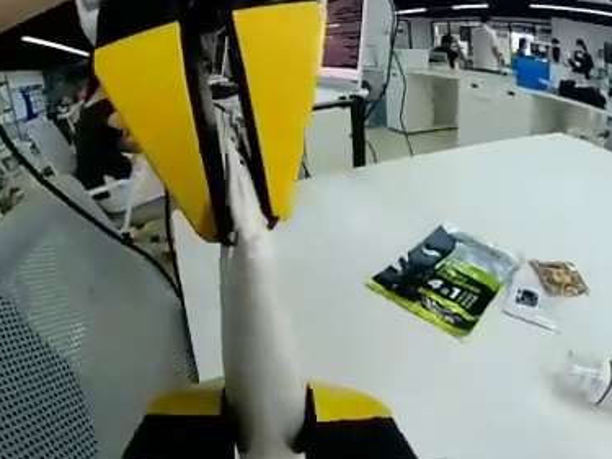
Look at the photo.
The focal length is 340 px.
[request] Can you tell me which is farther away, the spot at <492, 213> or the spot at <408, 182>?
[reply] The spot at <408, 182>
[request] Can you tell me which is farther away, the spot at <123, 227> or the spot at <568, 258>?
[reply] The spot at <123, 227>
[request] Can you tell me which is farther away, the spot at <209, 263> or the spot at <488, 167>?
[reply] The spot at <488, 167>
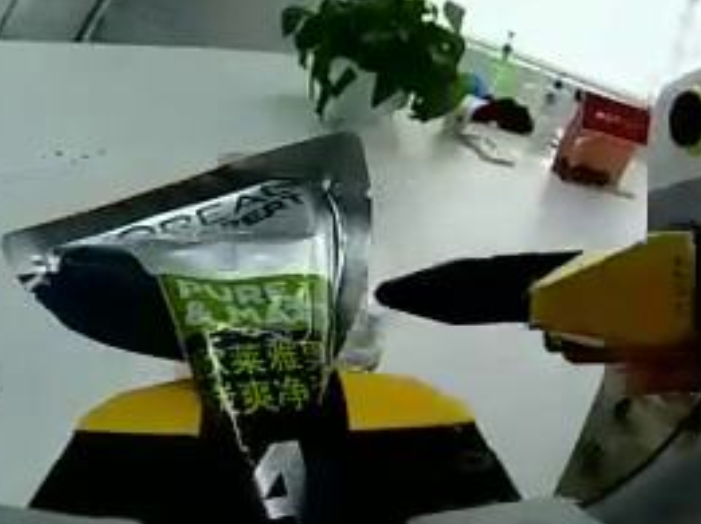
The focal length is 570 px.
[request] Can you tell me which is farther away, the spot at <589, 36> or the spot at <1, 47>?
[reply] The spot at <589, 36>
[request] Can you tell me which is farther away, the spot at <98, 299> or the spot at <562, 407>?
[reply] The spot at <562, 407>
[request] Can you tell me which is farther away, the spot at <409, 55> or the spot at <436, 240>?
[reply] The spot at <409, 55>
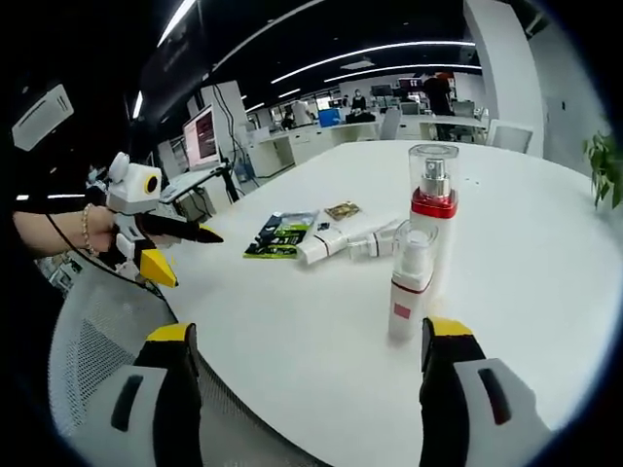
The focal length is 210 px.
[request] Can you tell me which is farther away, the spot at <464, 136> or the spot at <358, 179>?
[reply] The spot at <464, 136>
[request] Can you tell me which is farther away, the spot at <351, 80> or the spot at <327, 262>?
[reply] The spot at <351, 80>
[request] Can you tell me which is farther away, the spot at <291, 252> or the spot at <374, 389>?
[reply] The spot at <291, 252>
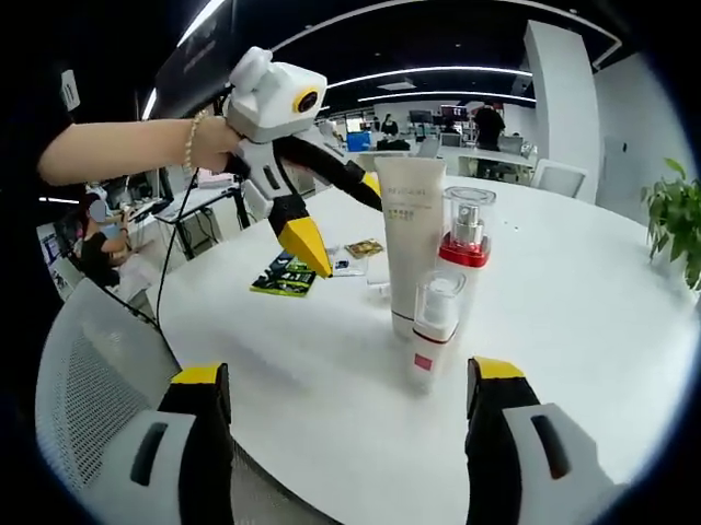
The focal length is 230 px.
[request] Can you tell me which is farther away, the spot at <230, 205> or the spot at <192, 372>?
[reply] The spot at <230, 205>
[request] Can you tell me which is farther away, the spot at <457, 279> or the spot at <174, 158>?
[reply] The spot at <174, 158>
[request] Can you tell me which is farther away, the spot at <334, 72> or the spot at <487, 300>?
[reply] The spot at <334, 72>
